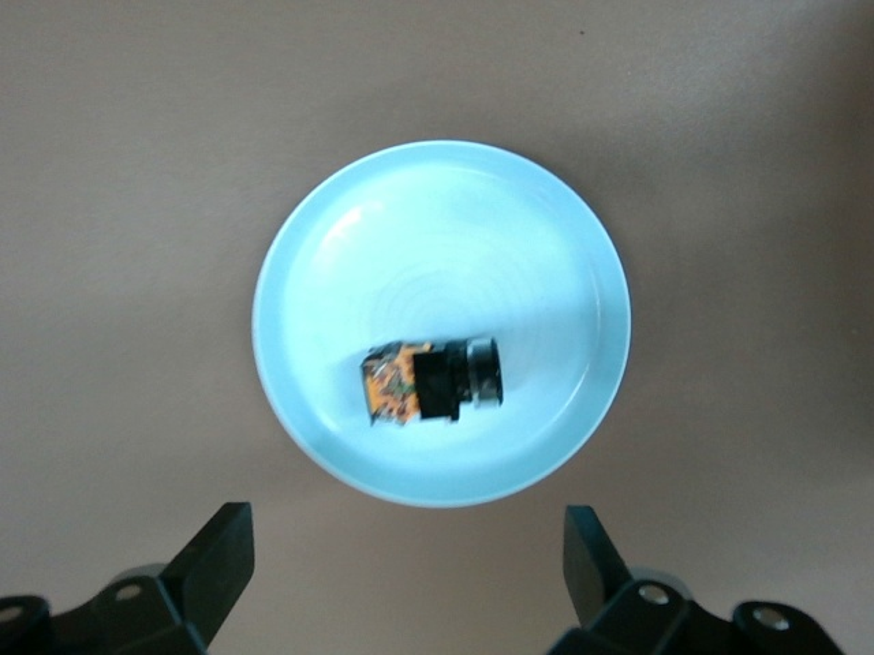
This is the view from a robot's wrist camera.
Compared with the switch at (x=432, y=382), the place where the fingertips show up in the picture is lower.
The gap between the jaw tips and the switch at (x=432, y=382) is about 9.6 cm.
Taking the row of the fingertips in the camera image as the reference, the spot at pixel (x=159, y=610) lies below it.
